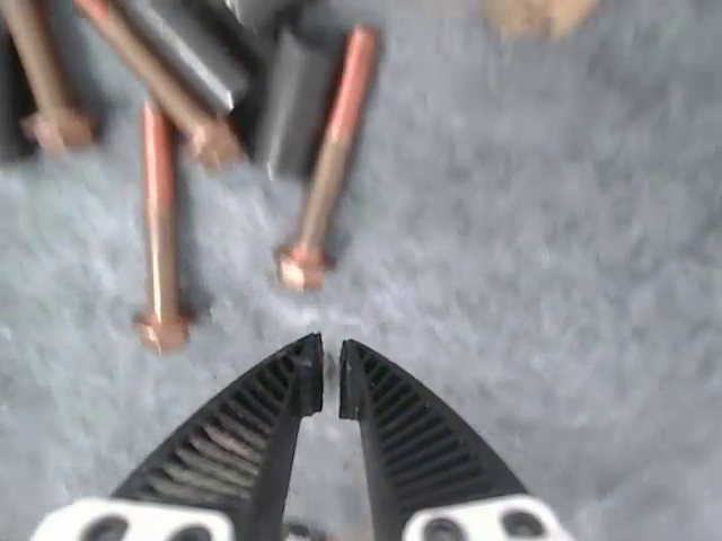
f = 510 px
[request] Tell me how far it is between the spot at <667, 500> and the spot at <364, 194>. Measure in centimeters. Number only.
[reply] 17.1
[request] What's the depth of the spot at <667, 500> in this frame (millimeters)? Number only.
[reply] 202
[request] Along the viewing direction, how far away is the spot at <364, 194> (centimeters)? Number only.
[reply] 16.1
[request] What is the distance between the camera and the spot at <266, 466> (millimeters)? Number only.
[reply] 88
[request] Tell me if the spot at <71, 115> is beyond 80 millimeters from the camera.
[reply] Yes.
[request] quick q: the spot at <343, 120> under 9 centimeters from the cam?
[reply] No.
